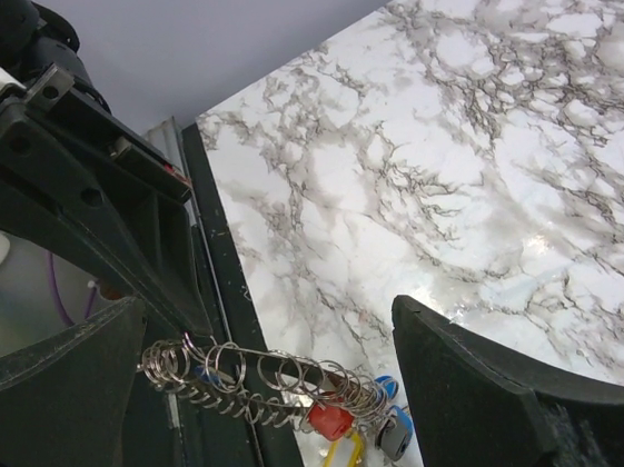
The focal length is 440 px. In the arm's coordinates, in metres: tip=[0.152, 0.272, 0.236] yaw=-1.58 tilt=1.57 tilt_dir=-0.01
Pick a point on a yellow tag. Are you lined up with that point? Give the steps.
Yellow tag: pixel (340, 465)
Where the gripper would land if lowered vertically: (393, 461)
Offset right in the image ≈ -0.039 m
Offset up in the image ≈ 0.003 m
Image right, in the arm's axes = (cos(yaw), sin(yaw)) = (cos(-1.58), sin(-1.58)) = (-0.009, -1.000)
Image up, in the arm's axes = (-sin(yaw), cos(yaw)) = (1.000, -0.009)
Move = offset right × image right + offset up × image up = -0.039 × (-0.009, -1.000) + 0.003 × (1.000, -0.009) = (0.003, 0.039) m
Goal = tip + move = (0.152, 0.272) + (0.003, 0.039) = (0.155, 0.311) m
Length of the move = √(0.003² + 0.039²) = 0.039 m
Lined up (within 0.02 m)? 0.039 ≥ 0.02, so no
